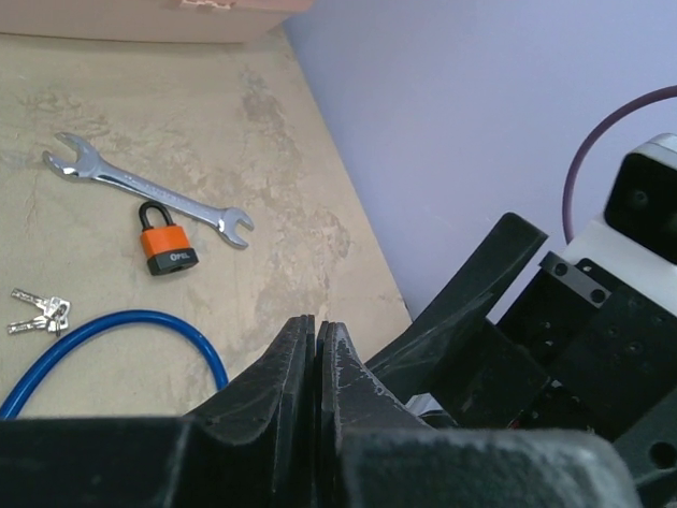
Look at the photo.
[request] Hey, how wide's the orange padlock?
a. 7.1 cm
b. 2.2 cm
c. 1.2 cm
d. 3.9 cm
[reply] d
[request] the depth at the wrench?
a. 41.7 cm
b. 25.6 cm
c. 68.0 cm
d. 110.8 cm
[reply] a
